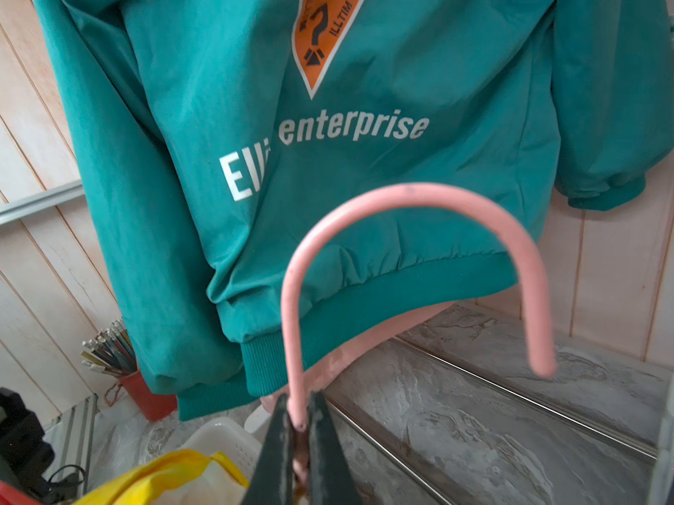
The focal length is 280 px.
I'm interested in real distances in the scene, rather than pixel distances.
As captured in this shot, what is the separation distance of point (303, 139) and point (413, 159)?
0.11m

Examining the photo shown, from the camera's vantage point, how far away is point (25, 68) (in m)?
0.47

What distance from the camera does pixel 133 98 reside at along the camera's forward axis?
15.4 centimetres

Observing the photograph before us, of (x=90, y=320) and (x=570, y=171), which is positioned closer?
(x=570, y=171)

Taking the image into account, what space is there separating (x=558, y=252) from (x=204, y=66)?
52.5cm

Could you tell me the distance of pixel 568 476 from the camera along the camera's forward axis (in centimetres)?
33.7

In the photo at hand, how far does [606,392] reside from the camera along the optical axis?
0.40 meters

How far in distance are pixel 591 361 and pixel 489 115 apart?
0.38m

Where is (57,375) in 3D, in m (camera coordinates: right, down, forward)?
(-0.638, 0.263, 0.574)

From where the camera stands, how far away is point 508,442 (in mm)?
374

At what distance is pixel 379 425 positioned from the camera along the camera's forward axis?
422mm

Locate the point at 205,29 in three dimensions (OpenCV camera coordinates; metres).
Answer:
(-0.073, -0.115, 0.146)

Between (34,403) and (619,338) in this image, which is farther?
(34,403)

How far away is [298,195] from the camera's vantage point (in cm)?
21.0

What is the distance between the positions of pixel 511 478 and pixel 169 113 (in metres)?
0.47

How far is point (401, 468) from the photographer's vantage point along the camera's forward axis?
36.9 centimetres

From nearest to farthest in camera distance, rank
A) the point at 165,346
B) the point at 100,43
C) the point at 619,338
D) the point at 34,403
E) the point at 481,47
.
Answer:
the point at 100,43 < the point at 165,346 < the point at 481,47 < the point at 619,338 < the point at 34,403

